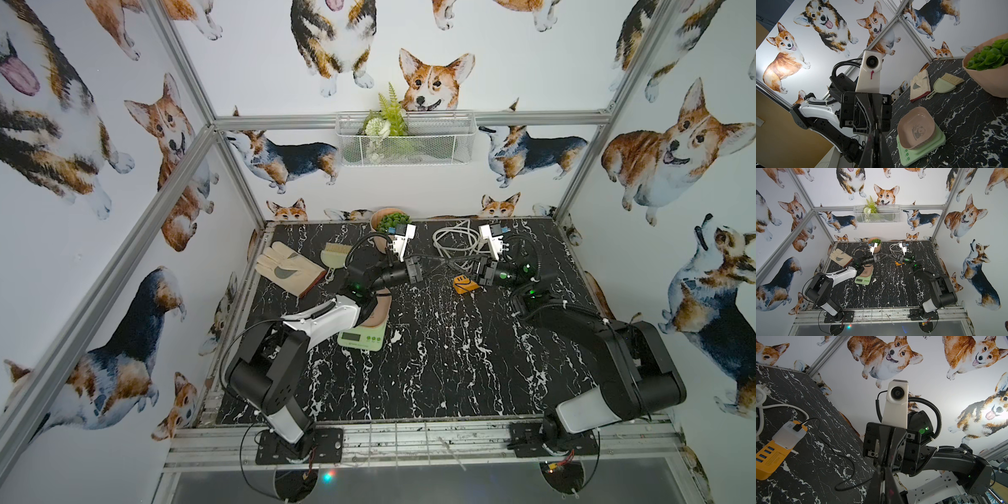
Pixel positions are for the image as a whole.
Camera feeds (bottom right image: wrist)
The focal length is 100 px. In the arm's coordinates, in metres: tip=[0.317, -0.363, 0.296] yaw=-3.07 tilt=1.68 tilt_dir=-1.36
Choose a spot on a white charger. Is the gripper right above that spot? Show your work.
White charger: at (788, 435)
Going straight down, the gripper lands at: (883, 472)
Offset right in the picture: about -0.113 m
Offset up in the picture: about 0.152 m
Picture right, in the arm's axes = (cos(yaw), sin(yaw)) = (cos(-3.07), sin(-3.07)) = (-0.997, -0.072)
Picture up, in the arm's axes = (-sin(yaw), cos(yaw)) = (0.072, -0.997)
Move = offset right * picture right + offset up * picture up = -0.113 * (-0.997, -0.072) + 0.152 * (0.072, -0.997) = (0.124, -0.143) m
Goal = tip + move = (0.317, -0.363) + (0.124, -0.143) = (0.441, -0.506) m
Distance to move = sqrt(0.124^2 + (-0.143)^2) = 0.189 m
Lined up (within 0.02 m)? 0.189 >= 0.02, so no
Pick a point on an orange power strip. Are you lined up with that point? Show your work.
Orange power strip: at (768, 457)
Going straight down, the gripper lands at: (883, 472)
Offset right in the picture: about -0.104 m
Offset up in the picture: about 0.120 m
Picture right, in the arm's axes = (cos(yaw), sin(yaw)) = (cos(-3.07), sin(-3.07)) = (-0.997, -0.072)
Picture up, in the arm's axes = (-sin(yaw), cos(yaw)) = (0.072, -0.997)
Move = offset right * picture right + offset up * picture up = -0.104 * (-0.997, -0.072) + 0.120 * (0.072, -0.997) = (0.112, -0.112) m
Goal = tip + move = (0.317, -0.363) + (0.112, -0.112) = (0.429, -0.475) m
Distance to move = sqrt(0.112^2 + (-0.112)^2) = 0.158 m
Lined up (within 0.02 m)? 0.158 >= 0.02, so no
